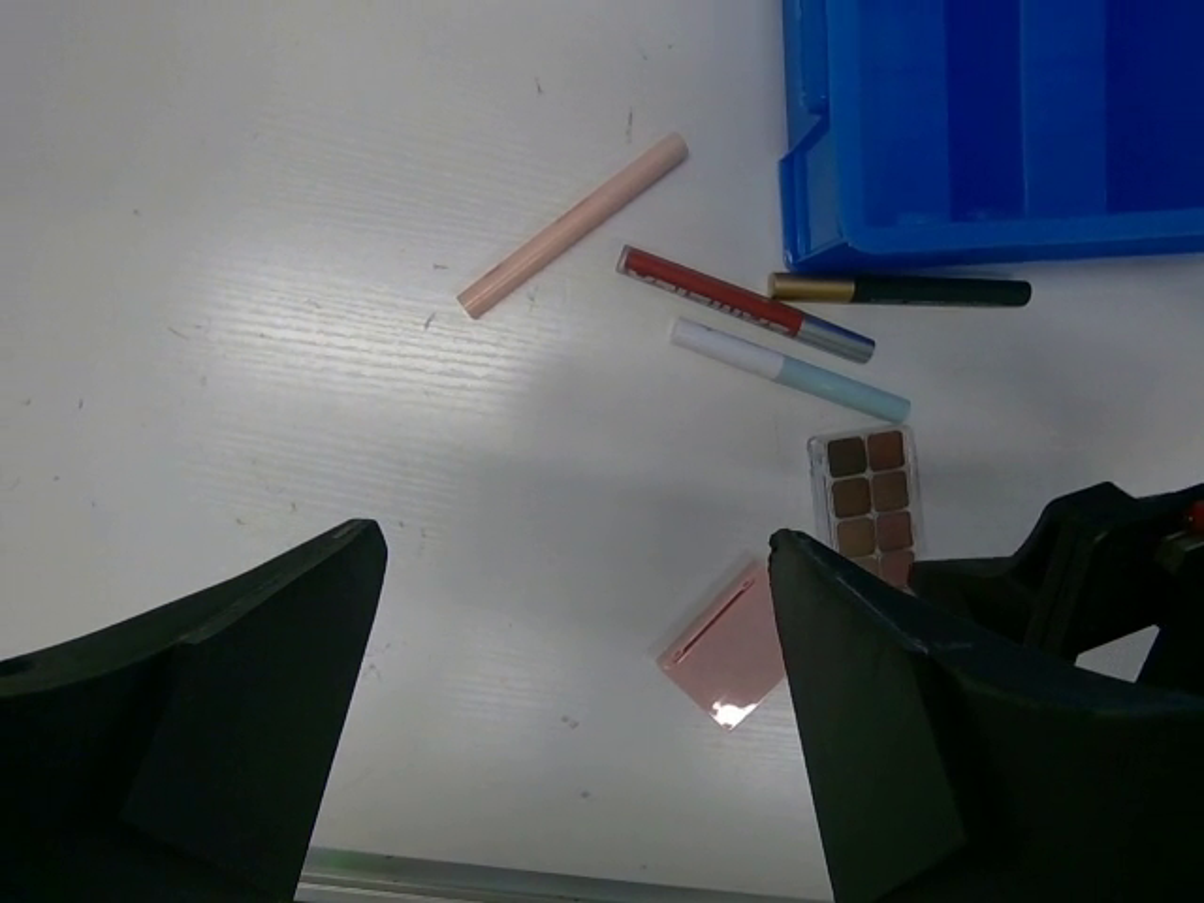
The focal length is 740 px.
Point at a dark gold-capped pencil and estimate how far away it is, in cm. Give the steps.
Location: (902, 288)
Edges: (768, 287), (1029, 293)
Size in pixels = sqrt((1029 - 768)^2 + (293 - 287)^2) = 261 px
Actual size: about 13.3 cm
Distance = focal length * actual size / size in pixels = 740 * 13.3 / 261 = 37.7 cm
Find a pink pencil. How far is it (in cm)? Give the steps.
Location: (572, 226)
Edges: (463, 309), (685, 141)
Size in pixels = sqrt((685 - 463)^2 + (309 - 141)^2) = 278 px
Actual size: about 13.1 cm
Distance = focal length * actual size / size in pixels = 740 * 13.1 / 278 = 34.9 cm
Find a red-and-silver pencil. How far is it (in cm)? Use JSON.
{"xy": [744, 300], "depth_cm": 35.2}
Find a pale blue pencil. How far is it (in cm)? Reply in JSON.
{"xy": [789, 371], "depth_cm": 36.2}
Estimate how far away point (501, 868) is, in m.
0.378
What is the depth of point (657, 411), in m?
0.363
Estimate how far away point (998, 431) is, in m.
0.379
